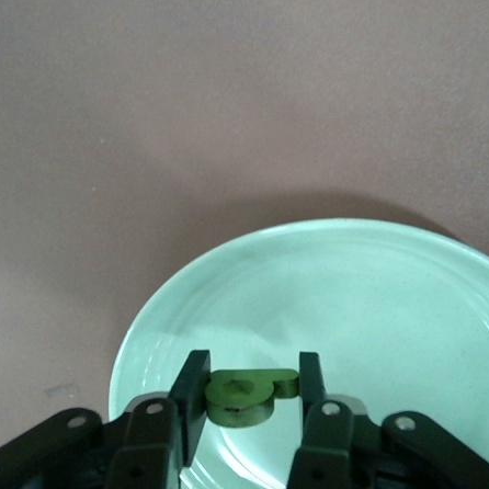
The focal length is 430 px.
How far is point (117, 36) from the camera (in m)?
0.162
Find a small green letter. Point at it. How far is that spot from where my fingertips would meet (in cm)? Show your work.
Where the fingertips would meet: pixel (253, 391), depth ≈ 16.4 cm
Small green letter: pixel (243, 394), depth ≈ 14.4 cm
Ahead = object depth - fingertip depth = 14.4 - 16.4 = -2.0 cm
Right of the fingertips ≈ -0.2 cm
Down from the fingertips ≈ -0.6 cm
Straight-line distance = sqrt(ahead^2 + right^2 + down^2) = sqrt((-2.0)^2 + (-0.2)^2 + (-0.6)^2) = 2.1 cm
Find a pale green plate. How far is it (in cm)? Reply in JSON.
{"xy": [419, 325], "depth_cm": 17.6}
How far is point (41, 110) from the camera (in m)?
0.174
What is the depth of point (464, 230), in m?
0.170
